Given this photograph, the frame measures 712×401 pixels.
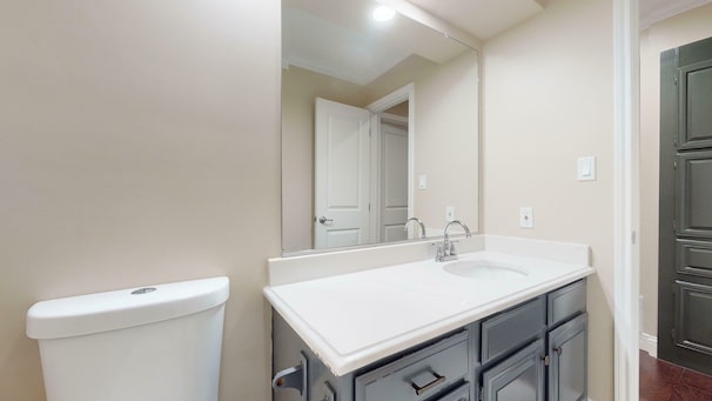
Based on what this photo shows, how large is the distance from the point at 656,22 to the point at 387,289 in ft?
8.64

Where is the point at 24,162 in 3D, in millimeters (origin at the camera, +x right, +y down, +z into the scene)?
(-857, -97, 748)

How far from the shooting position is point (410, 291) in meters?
1.01

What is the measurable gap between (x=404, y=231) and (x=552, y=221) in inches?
30.8

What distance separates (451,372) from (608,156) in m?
1.24

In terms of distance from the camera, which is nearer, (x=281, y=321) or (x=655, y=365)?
(x=281, y=321)

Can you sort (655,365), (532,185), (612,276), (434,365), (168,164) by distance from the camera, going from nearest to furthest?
(434,365) → (168,164) → (612,276) → (532,185) → (655,365)

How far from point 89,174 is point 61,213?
122 mm

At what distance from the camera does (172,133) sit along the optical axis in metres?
0.92

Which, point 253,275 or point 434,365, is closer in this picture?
point 434,365

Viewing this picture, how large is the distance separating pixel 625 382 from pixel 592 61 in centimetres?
150

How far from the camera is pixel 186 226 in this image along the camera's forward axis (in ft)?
3.07

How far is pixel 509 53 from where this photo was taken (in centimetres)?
170

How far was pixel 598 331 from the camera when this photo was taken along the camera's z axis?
138 cm

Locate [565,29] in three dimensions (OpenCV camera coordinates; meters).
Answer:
(1.08, -0.87, 1.48)

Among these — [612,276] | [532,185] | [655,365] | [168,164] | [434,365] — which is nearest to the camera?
[434,365]

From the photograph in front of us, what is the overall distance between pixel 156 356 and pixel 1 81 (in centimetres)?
80

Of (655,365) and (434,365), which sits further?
(655,365)

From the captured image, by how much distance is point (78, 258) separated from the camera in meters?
0.80

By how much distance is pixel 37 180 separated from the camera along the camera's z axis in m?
0.76

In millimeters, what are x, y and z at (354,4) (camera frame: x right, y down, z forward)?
(-7, -893, 1317)

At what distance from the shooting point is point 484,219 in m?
1.83

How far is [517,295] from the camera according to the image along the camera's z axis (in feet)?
3.17
